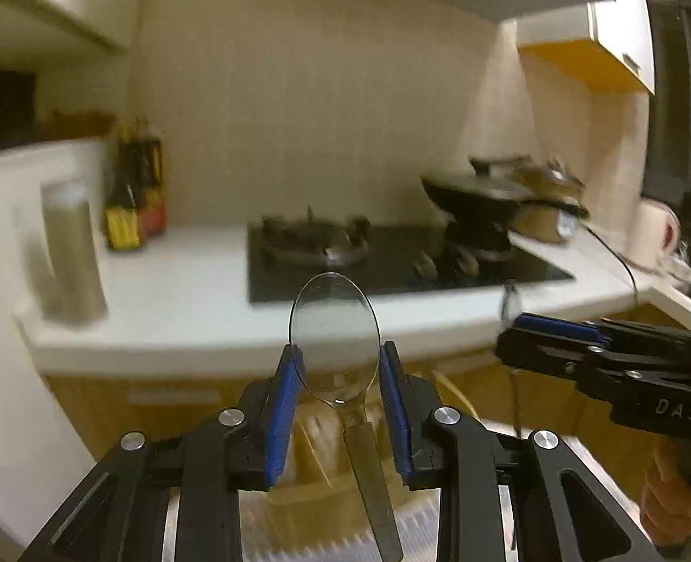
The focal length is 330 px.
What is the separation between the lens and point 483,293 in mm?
555

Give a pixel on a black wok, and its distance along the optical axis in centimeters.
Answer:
(471, 196), 66.9 centimeters

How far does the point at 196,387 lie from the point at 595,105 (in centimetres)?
174.0

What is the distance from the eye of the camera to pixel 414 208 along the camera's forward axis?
3.378 feet

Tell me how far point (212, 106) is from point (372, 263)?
0.603 metres

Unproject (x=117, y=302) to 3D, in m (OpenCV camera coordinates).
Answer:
(-0.352, 0.036, 0.424)

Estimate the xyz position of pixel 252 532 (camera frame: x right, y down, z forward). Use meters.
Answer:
(-0.096, 0.262, 0.261)

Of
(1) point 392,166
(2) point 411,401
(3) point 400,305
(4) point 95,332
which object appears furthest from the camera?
(1) point 392,166

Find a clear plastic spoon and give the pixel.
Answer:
(334,331)

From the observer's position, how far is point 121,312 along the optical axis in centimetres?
40.3

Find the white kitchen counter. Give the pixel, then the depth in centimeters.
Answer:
[191, 304], 44.7 centimeters

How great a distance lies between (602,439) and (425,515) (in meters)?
0.861

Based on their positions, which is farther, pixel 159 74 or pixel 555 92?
pixel 555 92

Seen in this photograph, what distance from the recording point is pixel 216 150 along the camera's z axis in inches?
31.49

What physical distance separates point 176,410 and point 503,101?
1268 millimetres

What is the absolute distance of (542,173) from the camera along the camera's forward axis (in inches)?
33.78

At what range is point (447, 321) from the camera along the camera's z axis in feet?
1.525

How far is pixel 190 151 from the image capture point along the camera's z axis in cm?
77.9

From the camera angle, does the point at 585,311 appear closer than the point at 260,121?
Yes

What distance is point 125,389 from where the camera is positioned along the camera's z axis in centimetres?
37.2

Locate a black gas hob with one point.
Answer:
(396,261)

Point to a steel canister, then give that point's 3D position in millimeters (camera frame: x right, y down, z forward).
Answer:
(72, 250), at (-349, -36, 316)
